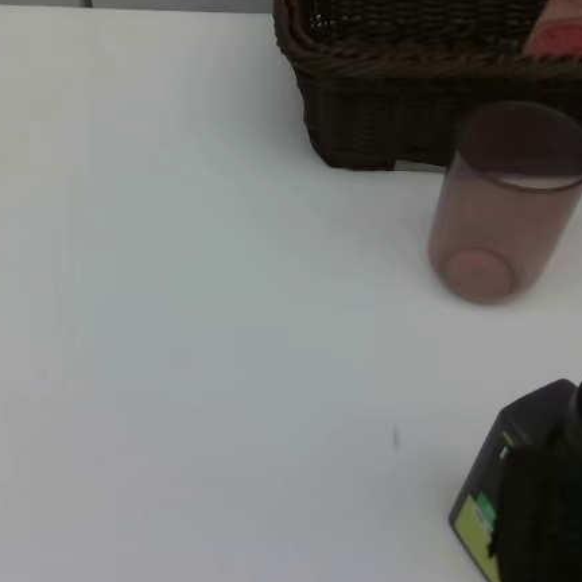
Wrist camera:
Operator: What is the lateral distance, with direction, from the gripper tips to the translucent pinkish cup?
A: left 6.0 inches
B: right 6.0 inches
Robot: B: right 6.0 inches
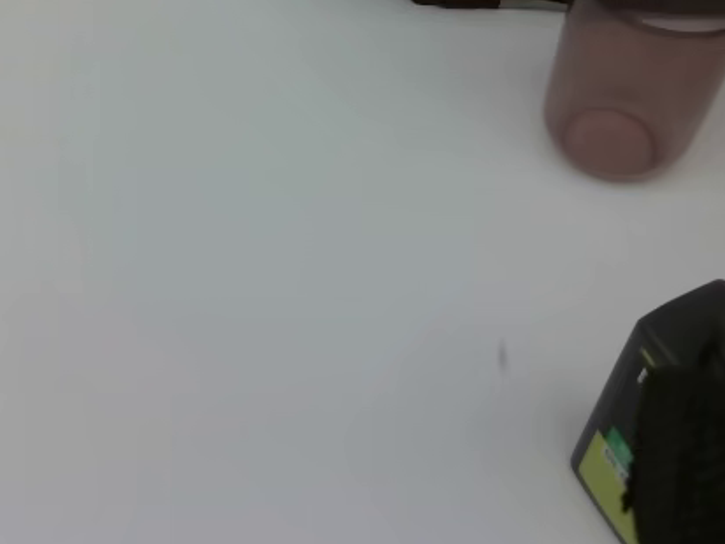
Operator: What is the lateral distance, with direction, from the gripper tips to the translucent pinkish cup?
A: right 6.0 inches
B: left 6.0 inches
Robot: A: right 6.0 inches
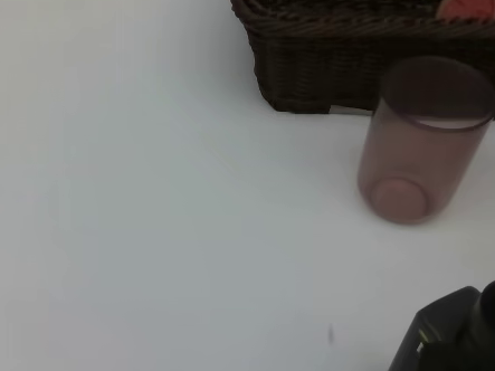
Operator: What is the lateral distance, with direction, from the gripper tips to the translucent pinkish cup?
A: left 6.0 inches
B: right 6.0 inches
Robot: B: right 6.0 inches
